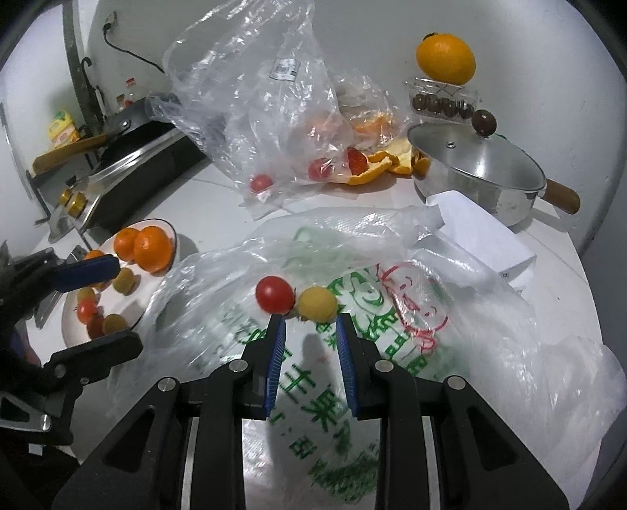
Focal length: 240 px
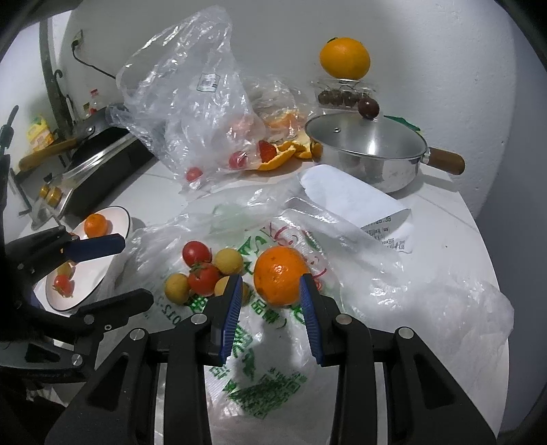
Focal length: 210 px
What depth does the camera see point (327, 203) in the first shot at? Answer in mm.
About 261mm
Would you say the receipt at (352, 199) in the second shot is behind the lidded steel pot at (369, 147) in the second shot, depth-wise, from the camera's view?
No
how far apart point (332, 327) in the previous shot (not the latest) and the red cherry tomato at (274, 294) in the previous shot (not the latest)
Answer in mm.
About 45mm
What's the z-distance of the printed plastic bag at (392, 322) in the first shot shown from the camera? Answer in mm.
About 154mm
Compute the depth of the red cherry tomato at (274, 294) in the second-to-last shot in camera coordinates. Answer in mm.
About 156mm
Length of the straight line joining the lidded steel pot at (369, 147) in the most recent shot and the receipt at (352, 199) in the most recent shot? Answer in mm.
About 146mm
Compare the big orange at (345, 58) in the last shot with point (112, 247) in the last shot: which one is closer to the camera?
Point (112, 247) in the last shot
